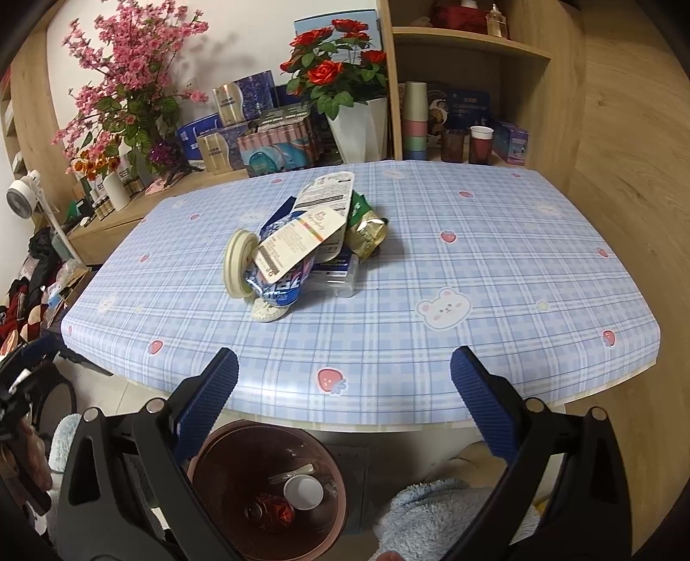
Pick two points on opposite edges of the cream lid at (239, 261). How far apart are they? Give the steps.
Actual size ≈ 8.5 cm
Opposite edges: (237, 298), (241, 228)
Apparent size = √((241 − 237)² + (298 − 228)²) = 70 px
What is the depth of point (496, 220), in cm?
40.7
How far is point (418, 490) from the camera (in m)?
0.316
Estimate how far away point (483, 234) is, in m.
0.383
